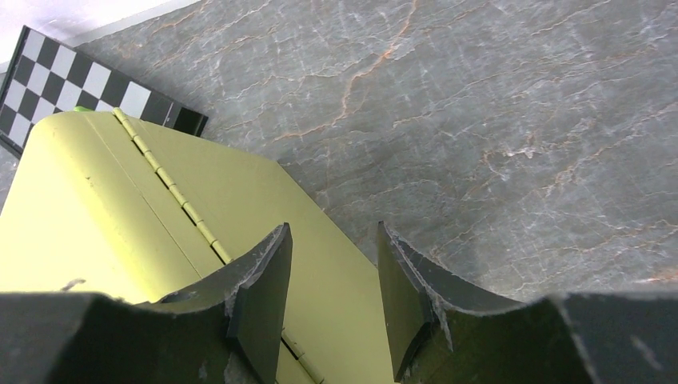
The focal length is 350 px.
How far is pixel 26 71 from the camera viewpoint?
0.45 m

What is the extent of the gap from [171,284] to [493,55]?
28.6cm

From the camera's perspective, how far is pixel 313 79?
341mm

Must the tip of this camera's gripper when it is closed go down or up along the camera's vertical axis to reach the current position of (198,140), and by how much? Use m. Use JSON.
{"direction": "up", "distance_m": 0.052}

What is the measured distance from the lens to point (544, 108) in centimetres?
26.7

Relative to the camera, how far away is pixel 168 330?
45 millimetres

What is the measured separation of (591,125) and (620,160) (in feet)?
0.11

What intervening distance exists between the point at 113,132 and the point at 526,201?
278 millimetres

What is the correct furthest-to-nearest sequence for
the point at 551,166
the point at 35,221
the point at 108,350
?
the point at 551,166 → the point at 35,221 → the point at 108,350

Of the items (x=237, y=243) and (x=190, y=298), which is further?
(x=237, y=243)

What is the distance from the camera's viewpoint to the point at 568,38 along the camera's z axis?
0.868ft

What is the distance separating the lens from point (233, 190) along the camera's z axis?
8.39 inches

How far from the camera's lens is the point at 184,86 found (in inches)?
15.76

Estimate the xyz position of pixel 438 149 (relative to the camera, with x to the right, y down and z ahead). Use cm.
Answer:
(8.6, -3.7, 29.3)

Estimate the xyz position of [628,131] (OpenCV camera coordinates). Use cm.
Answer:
(21.0, -4.4, 24.7)

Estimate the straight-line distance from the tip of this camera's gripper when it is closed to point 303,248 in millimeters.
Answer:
83

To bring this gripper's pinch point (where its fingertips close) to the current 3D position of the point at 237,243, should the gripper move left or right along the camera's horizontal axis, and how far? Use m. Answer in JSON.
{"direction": "left", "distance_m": 0.048}

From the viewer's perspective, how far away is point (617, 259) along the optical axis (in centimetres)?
24.4

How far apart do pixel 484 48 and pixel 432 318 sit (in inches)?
11.20

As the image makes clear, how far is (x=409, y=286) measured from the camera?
0.08 meters

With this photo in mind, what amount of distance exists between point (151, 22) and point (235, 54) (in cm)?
14.5

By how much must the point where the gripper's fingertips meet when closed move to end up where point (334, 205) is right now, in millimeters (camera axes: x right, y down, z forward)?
(-1, -6, 174)

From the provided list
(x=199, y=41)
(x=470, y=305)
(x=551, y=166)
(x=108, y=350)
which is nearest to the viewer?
(x=108, y=350)

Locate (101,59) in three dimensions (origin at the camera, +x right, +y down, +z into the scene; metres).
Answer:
(-0.314, -0.178, 0.457)

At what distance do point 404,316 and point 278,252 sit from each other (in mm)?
45

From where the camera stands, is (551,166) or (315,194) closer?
(551,166)

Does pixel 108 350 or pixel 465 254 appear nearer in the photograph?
pixel 108 350
